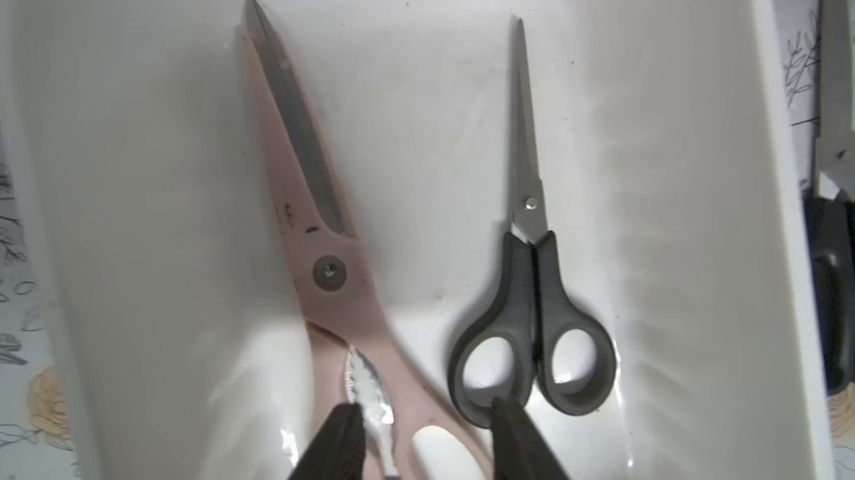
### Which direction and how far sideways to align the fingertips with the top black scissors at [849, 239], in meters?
The arm's lateral step to align the jaws with the top black scissors at [849, 239] is 0.177 m right.

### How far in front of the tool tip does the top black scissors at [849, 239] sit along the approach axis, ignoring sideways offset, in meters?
Along the tool axis, the top black scissors at [849, 239] sit beyond the tool tip by 0.078 m.

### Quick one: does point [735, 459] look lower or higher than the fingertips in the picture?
Point [735, 459] is lower in the picture.

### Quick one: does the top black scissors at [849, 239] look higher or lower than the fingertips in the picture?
The top black scissors at [849, 239] is higher in the picture.

